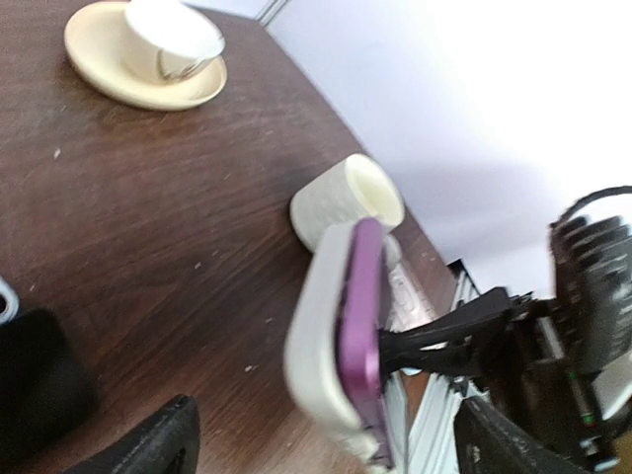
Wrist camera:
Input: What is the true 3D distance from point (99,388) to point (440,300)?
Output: ~19.7 inches
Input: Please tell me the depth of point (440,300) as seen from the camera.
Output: ~20.9 inches
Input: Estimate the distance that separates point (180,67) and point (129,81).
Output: ~2.2 inches
